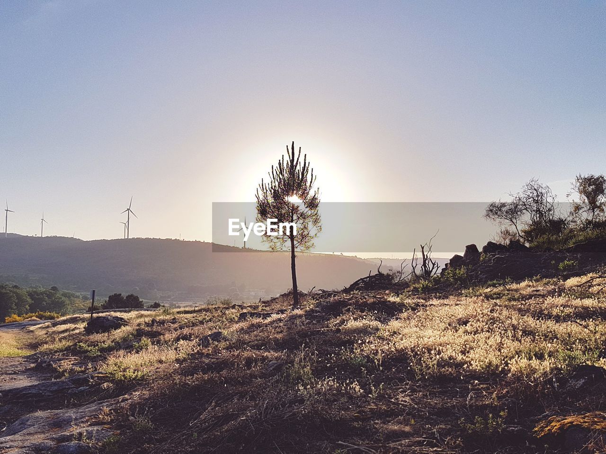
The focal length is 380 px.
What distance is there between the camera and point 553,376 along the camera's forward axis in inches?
227

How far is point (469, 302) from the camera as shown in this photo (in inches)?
543

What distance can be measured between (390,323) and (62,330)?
2799 cm

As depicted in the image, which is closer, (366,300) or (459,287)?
(366,300)

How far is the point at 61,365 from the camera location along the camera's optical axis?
13117mm

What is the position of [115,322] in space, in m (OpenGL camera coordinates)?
(-12.19, -6.18, -24.56)

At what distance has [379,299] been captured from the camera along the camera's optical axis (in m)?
16.6

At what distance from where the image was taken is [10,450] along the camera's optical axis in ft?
18.1

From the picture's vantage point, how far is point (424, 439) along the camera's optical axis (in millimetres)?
4633

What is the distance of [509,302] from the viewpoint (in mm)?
12961

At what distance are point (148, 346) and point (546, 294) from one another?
48.6 ft

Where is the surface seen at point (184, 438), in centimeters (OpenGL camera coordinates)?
(-169, -301, -538)

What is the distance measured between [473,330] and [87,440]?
27.4 feet

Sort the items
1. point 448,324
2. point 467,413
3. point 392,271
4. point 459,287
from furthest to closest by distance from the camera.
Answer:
point 392,271 > point 459,287 > point 448,324 > point 467,413

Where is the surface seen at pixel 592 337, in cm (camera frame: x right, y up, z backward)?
(577, -221, -754)

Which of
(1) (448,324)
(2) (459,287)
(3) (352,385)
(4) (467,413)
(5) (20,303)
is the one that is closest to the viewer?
(4) (467,413)

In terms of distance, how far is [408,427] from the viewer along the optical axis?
4949 millimetres

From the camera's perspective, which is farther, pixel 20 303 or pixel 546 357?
pixel 20 303

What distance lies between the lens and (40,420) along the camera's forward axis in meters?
7.06

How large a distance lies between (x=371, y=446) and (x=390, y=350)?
4027 mm

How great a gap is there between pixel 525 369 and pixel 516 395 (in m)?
0.74

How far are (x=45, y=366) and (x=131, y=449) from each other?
11313 millimetres
